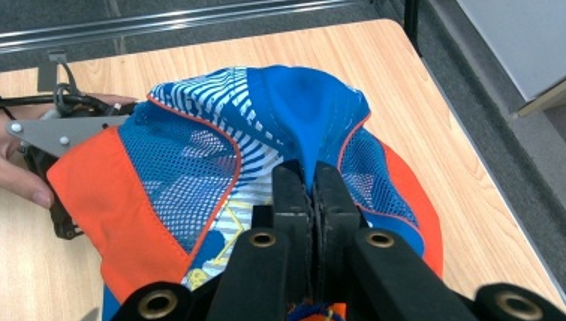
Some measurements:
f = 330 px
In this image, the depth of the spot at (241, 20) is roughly 136 centimeters.
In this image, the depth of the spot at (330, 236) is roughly 8 centimeters.
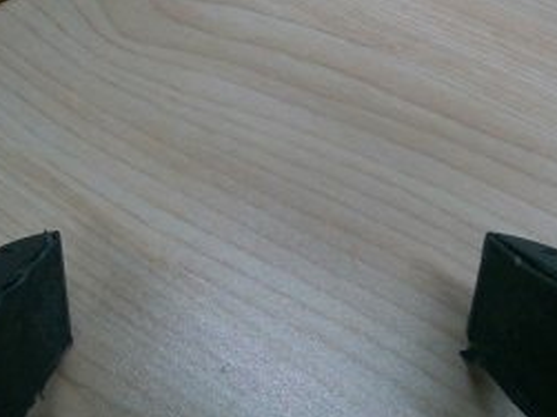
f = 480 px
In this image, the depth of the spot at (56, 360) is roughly 9 centimeters.
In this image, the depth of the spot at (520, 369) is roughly 8 centimeters.
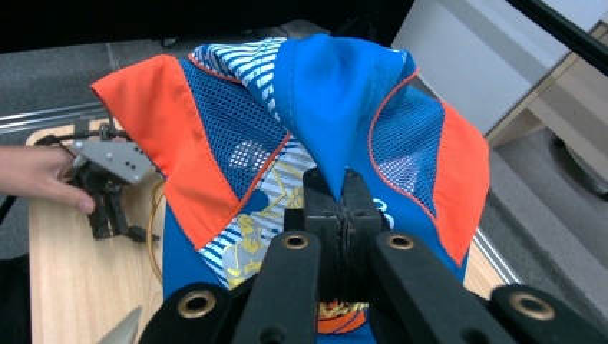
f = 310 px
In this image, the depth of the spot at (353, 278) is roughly 8 centimeters.
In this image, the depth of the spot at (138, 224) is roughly 42 centimeters.
